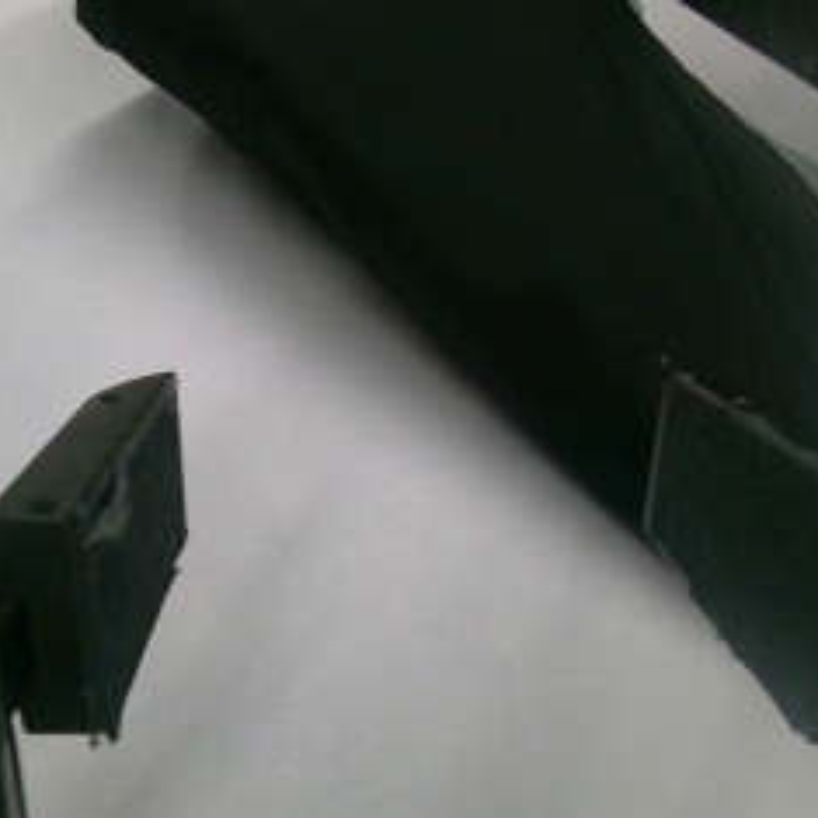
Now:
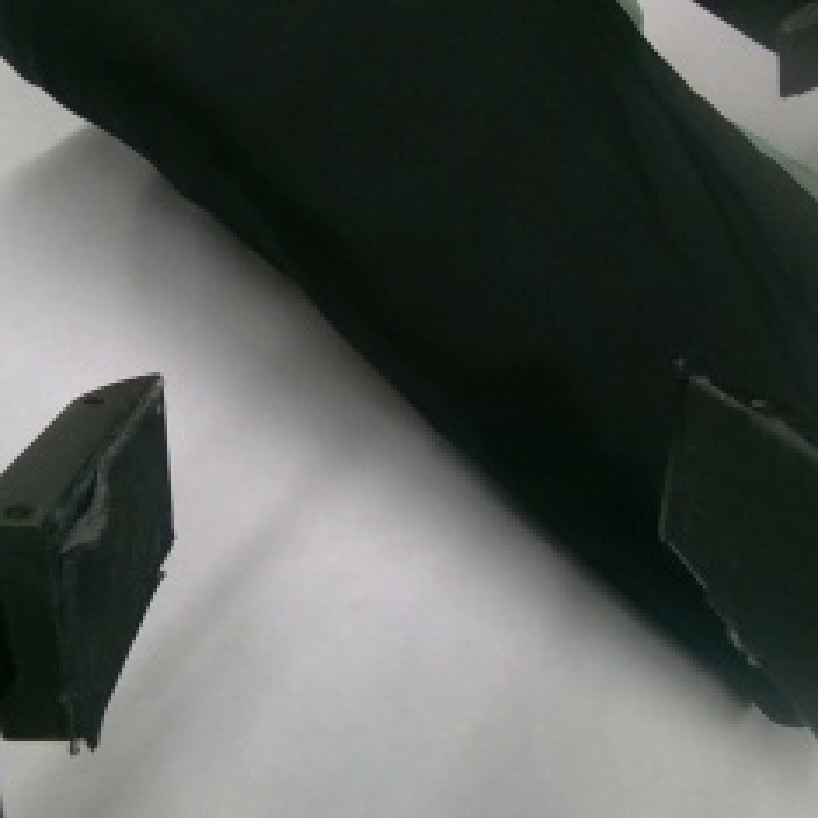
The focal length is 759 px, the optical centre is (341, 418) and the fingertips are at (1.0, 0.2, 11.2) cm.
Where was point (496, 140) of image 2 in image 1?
[510, 104]
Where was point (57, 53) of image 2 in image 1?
[133, 18]
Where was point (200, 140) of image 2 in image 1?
[253, 97]
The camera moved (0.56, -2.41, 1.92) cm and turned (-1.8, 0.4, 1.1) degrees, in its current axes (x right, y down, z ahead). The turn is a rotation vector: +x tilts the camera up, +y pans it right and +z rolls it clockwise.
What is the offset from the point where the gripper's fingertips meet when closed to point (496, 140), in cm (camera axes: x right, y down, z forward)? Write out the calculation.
In image 1: (510, 104)
Lens distortion: small
Without the rotation = (510, 104) rotated by (1.8, -0.4, -1.1) degrees = (500, 73)
Parallax in y = 73 - 140 = -67 px
Pixels from centre = 73 - 418 = -345 px
Depth = (focal length * move down - pixels from centre * move ahead) / parallax = (759 * (-2.41) - (-345) * 1.92) / (-67) = (-1829.19 - (-662.4)) / (-67) = -1166.79 / (-67) = 17.4 cm
Right of the camera = (x - centre x) * depth / focal length = (496 - 341) * 17.4 / 759 = 3.6 cm
Down from the camera = (y - centre y) * depth / focal length = (140 - 418) * 17.4 / 759 = -6.4 cm
From the fingertips = (right, down, depth) - fingertips = (3.6, -6.4, 17.4) - (1.0, 0.2, 11.2) = (2.6, -6.6, 6.2) cm
Is that point where the fingertips would close? no
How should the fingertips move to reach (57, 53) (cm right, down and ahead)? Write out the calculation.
In image 1: (133, 18)
Lens distortion: small
Without the rotation = (133, 18) rotated by (1.8, -0.4, -1.1) degrees = (116, -10)
Parallax in y = -10 - 53 = -63 px
Pixels from centre = -10 - 418 = -428 px
Depth = (focal length * move down - pixels from centre * move ahead) / parallax = (759 * (-2.41) - (-428) * 1.92) / (-63) = (-1829.19 - (-821.76)) / (-63) = -1007.43 / (-63) = 16.0 cm
Right of the camera: about -6.1 cm
Down from the camera: about -7.8 cm
From the fingertips = (right, down, depth) - fingertips = (-6.1, -7.8, 16.0) - (1.0, 0.2, 11.2) = (-7.1, -8.0, 4.8) cm
Is that point where the fingertips would close? no
